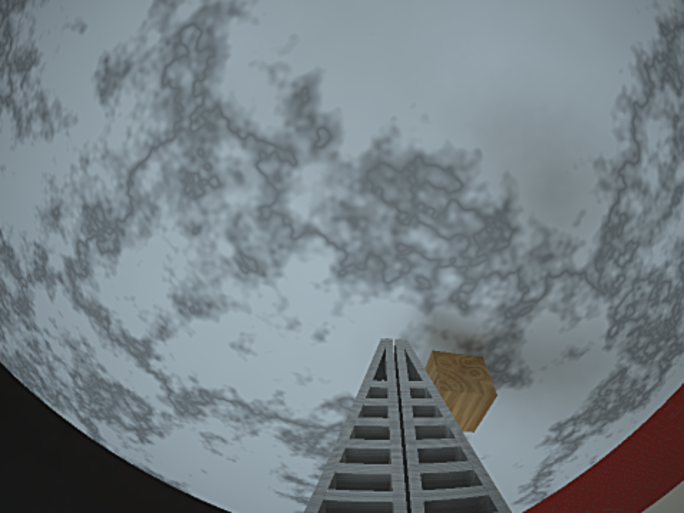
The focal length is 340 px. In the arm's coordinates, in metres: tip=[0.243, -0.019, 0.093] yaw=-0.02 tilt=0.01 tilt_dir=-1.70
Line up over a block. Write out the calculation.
Block: at (462, 386)
Going straight down, the gripper lands at: (388, 297)
Gap right in the image ~ 0.037 m
Gap up in the image ~ -0.034 m
Image right, in the arm's axes = (cos(yaw), sin(yaw)) = (cos(-0.02), sin(-0.02)) = (1.000, -0.020)
Image up, in the arm's axes = (-sin(yaw), cos(yaw)) = (0.020, 1.000)
Move = gap right * image right + gap up * image up = 0.037 * (1.000, -0.020) + (-0.034) * (0.020, 1.000) = (0.036, -0.035) m
Goal = tip + move = (0.243, -0.019) + (0.036, -0.035) = (0.279, -0.054) m
Distance to move = sqrt(0.036**2 + (-0.035)**2) = 0.050 m
Already lined up (within 0.02 m)? 0.050 >= 0.02, so no
